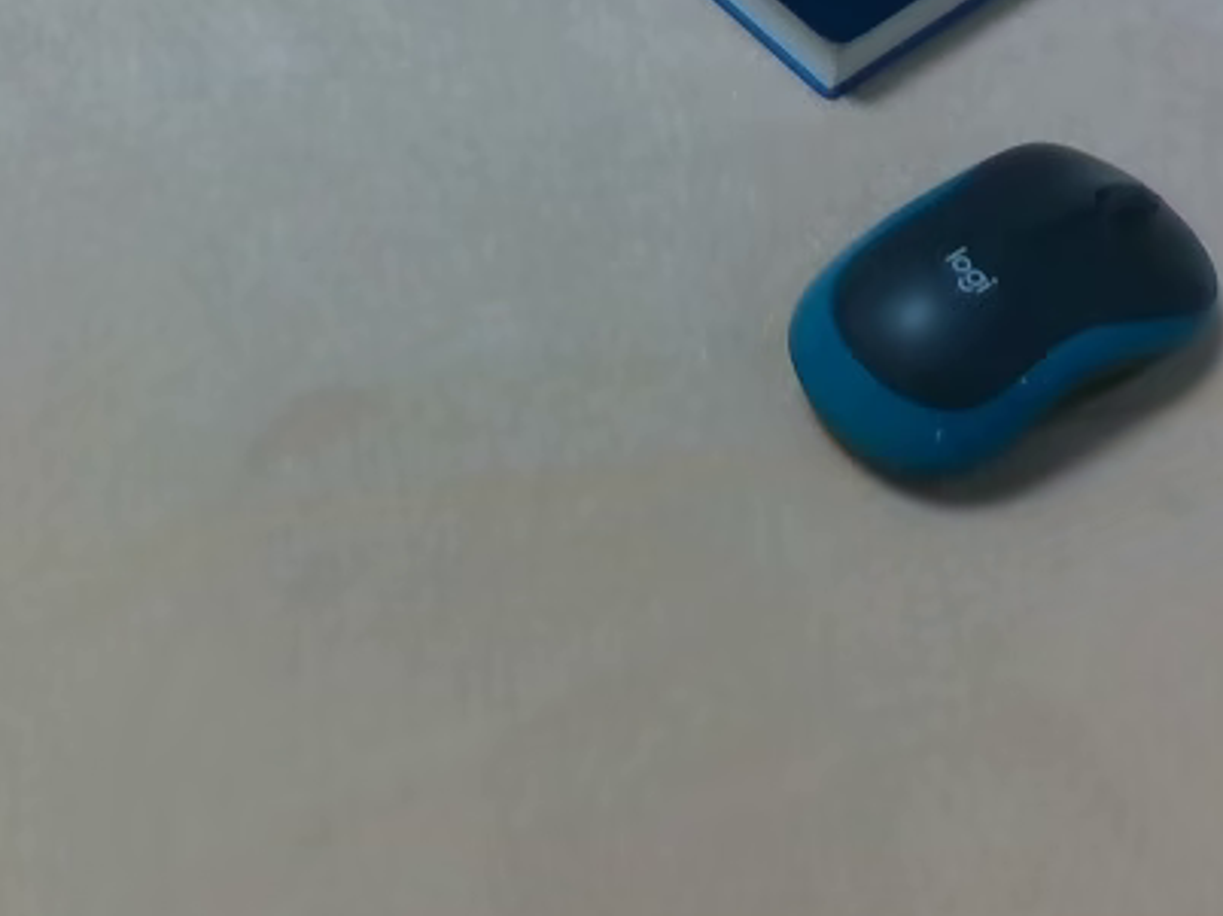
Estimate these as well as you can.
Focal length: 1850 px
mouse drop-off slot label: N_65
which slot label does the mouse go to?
N_65
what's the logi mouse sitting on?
The mouse is on a plain greyish-beige surface.
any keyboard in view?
No, no keyboard.
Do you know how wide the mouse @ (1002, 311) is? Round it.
5cm.
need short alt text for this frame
A black and blue Logi mouse on a plain pale surface, with the corner of a blue and white object at the top edge.
